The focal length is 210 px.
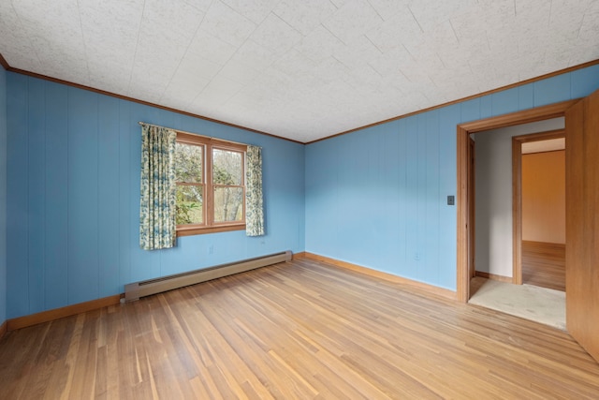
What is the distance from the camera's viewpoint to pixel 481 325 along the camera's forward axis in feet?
7.16

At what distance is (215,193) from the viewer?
3645 mm

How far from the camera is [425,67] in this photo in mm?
2082

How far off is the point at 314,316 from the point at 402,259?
176 cm

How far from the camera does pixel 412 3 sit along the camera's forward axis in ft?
4.60

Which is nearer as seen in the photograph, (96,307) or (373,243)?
(96,307)

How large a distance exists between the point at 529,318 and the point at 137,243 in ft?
15.2

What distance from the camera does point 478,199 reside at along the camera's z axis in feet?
12.1

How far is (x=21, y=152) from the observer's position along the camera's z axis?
216 centimetres

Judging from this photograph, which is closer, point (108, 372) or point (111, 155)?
point (108, 372)

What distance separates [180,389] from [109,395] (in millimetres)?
431

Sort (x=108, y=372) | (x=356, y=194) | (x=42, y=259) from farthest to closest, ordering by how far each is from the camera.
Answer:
(x=356, y=194)
(x=42, y=259)
(x=108, y=372)

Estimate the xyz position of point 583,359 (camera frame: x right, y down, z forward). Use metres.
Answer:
(2.25, 1.26, 1.70)

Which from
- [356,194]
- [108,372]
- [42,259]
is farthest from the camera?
[356,194]

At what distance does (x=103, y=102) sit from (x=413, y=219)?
4.37 metres

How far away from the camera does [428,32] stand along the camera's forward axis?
164 centimetres

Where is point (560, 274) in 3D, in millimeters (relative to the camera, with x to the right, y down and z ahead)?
(4335, 1230, 3570)

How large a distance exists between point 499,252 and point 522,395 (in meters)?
2.72

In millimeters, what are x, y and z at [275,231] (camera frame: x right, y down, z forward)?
(-488, 650, 4387)

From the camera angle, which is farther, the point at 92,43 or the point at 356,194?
the point at 356,194

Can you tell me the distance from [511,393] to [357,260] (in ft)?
8.34

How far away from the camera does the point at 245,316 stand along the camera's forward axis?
2373 mm

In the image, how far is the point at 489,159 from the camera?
3.54m
